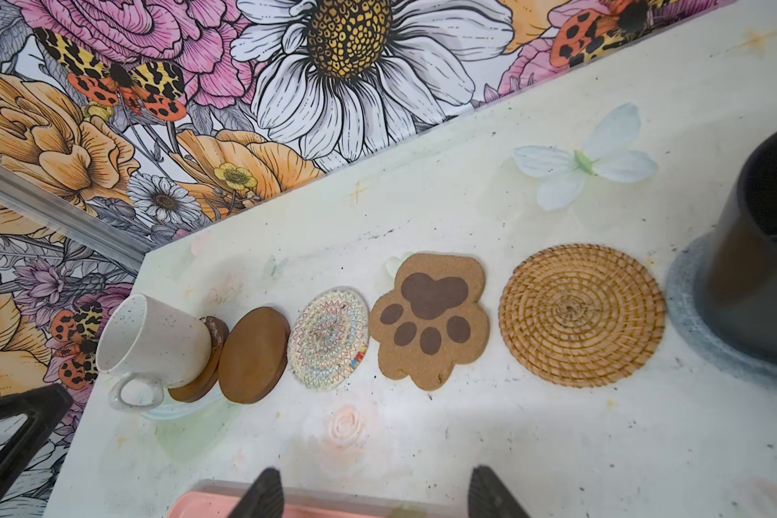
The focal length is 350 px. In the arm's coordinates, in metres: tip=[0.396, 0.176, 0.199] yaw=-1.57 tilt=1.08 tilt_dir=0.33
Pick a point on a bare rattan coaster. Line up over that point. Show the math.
Bare rattan coaster: pixel (582, 299)
Spot straight below the gripper: (512, 494)
Offset right in the picture ~ 0.075 m
Offset up in the picture ~ 0.119 m
Picture right, in the arm's axes = (cos(yaw), sin(yaw)) = (cos(-1.57), sin(-1.57)) = (0.001, -1.000)
Picture up, in the arm's axes = (-sin(yaw), cos(yaw)) = (1.000, 0.001)
Move = offset right * picture right + offset up * picture up = 0.075 * (0.001, -1.000) + 0.119 * (1.000, 0.001) = (0.119, -0.075) m
Target = tip + move = (0.396, 0.176) + (0.119, -0.075) = (0.515, 0.101) m
Distance to move = sqrt(0.119**2 + (-0.075)**2) = 0.141 m
Already lined up (within 0.02 m)? 0.141 >= 0.02, so no
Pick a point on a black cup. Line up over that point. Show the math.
Black cup: pixel (758, 301)
Spot straight below the gripper: (512, 494)
Offset right in the picture ~ 0.139 m
Offset up in the picture ~ 0.073 m
Picture right, in the arm's axes = (cos(yaw), sin(yaw)) = (cos(-1.57), sin(-1.57)) = (0.001, -1.000)
Picture up, in the arm's axes = (-sin(yaw), cos(yaw)) = (1.000, 0.001)
Move = offset right * picture right + offset up * picture up = 0.139 * (0.001, -1.000) + 0.073 * (1.000, 0.001) = (0.073, -0.139) m
Target = tip + move = (0.396, 0.176) + (0.073, -0.139) = (0.469, 0.037) m
Distance to move = sqrt(0.073**2 + (-0.139)**2) = 0.157 m
Already lined up (within 0.02 m)? 0.157 >= 0.02, so no
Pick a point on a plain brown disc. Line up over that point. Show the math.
Plain brown disc: pixel (255, 356)
Spot straight below the gripper: (512, 494)
Offset right in the picture ~ -0.261 m
Offset up in the picture ~ 0.135 m
Picture right, in the arm's axes = (cos(yaw), sin(yaw)) = (cos(-1.57), sin(-1.57)) = (0.001, -1.000)
Picture up, in the arm's axes = (-sin(yaw), cos(yaw)) = (1.000, 0.001)
Move = offset right * picture right + offset up * picture up = -0.261 * (0.001, -1.000) + 0.135 * (1.000, 0.001) = (0.135, 0.261) m
Target = tip + move = (0.396, 0.176) + (0.135, 0.261) = (0.531, 0.437) m
Distance to move = sqrt(0.135**2 + 0.261**2) = 0.294 m
Already lined up (within 0.02 m)? 0.294 >= 0.02, so no
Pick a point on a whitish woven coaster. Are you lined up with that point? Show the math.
Whitish woven coaster: pixel (328, 344)
Spot straight below the gripper: (512, 494)
Offset right in the picture ~ -0.160 m
Offset up in the picture ~ 0.132 m
Picture right, in the arm's axes = (cos(yaw), sin(yaw)) = (cos(-1.57), sin(-1.57)) = (0.001, -1.000)
Picture up, in the arm's axes = (-sin(yaw), cos(yaw)) = (1.000, 0.001)
Move = offset right * picture right + offset up * picture up = -0.160 * (0.001, -1.000) + 0.132 * (1.000, 0.001) = (0.132, 0.160) m
Target = tip + move = (0.396, 0.176) + (0.132, 0.160) = (0.528, 0.336) m
Distance to move = sqrt(0.132**2 + 0.160**2) = 0.207 m
Lined up (within 0.02 m)? 0.207 >= 0.02, so no
